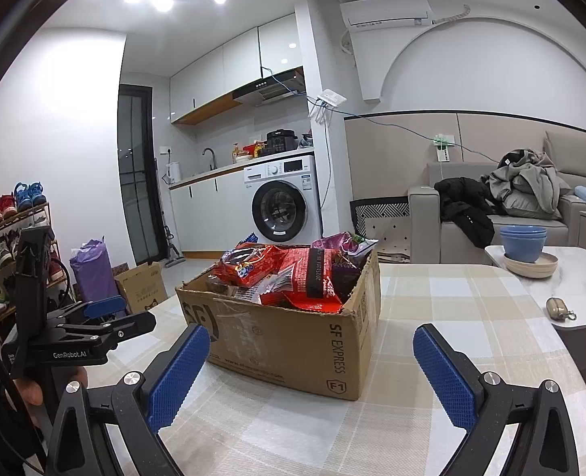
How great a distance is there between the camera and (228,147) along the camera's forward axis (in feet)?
10.237

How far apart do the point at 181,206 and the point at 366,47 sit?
9.554ft

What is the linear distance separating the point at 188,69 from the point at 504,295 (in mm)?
3851

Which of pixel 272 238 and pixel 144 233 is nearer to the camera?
pixel 272 238

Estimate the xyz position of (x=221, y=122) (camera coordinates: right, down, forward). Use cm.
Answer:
(-101.8, -162.3, 309.6)

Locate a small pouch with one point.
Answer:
(559, 309)

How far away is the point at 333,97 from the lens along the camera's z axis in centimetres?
183.4

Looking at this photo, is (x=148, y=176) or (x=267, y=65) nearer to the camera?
(x=267, y=65)

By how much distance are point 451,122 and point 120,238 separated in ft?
11.531

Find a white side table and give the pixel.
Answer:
[575,284]

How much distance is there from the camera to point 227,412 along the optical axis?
20.9 cm

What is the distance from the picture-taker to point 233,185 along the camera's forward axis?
101.37 inches

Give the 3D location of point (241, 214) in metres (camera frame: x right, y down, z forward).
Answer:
(-0.555, -0.259, 2.622)

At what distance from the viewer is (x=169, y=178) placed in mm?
2991

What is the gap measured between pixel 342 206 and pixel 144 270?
188.0cm

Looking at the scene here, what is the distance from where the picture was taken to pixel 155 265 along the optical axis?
1.681 metres

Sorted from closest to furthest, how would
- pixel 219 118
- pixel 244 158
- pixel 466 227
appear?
pixel 466 227 < pixel 244 158 < pixel 219 118

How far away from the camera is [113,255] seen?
5.536 ft

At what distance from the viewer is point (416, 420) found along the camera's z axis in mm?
163
